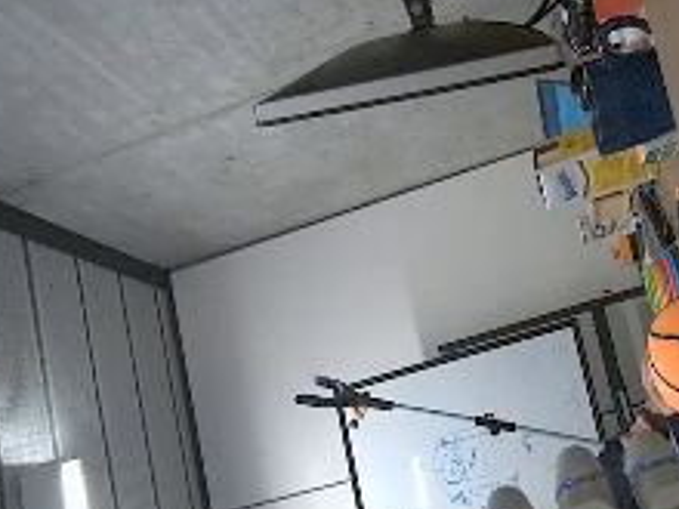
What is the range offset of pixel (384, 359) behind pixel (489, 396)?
0.44 m
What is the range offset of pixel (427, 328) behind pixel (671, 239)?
1.42 m
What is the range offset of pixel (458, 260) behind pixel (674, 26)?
1.94 m
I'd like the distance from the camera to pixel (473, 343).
2.20 m
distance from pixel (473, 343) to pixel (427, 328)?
0.22 m
